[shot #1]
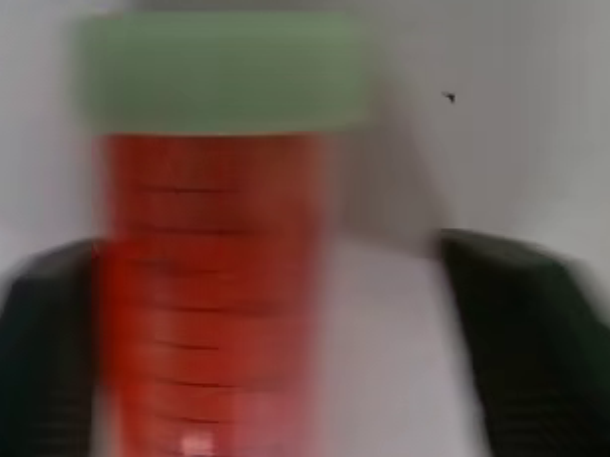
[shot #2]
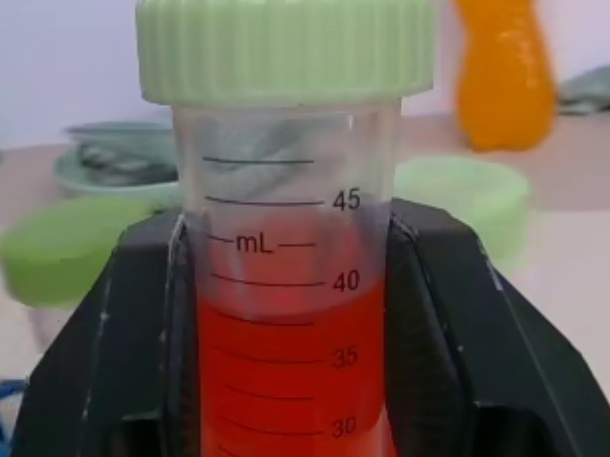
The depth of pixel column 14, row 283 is 153mm.
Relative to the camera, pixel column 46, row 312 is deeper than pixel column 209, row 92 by 76mm.
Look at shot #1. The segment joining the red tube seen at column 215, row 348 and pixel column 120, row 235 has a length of 19mm.
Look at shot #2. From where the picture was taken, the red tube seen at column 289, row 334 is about 89mm away.
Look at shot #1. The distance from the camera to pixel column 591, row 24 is 109mm.
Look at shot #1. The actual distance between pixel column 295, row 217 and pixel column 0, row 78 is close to 45mm.
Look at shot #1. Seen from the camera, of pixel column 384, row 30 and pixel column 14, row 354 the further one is pixel column 384, row 30.
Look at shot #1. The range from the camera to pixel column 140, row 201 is 93mm.
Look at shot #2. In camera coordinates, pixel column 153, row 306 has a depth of 76mm.
